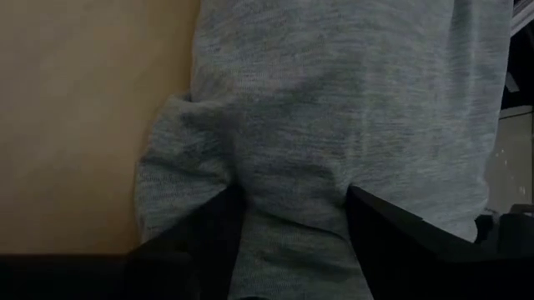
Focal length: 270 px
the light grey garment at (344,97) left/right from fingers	right 0.6 inches
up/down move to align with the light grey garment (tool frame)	up 1.6 inches
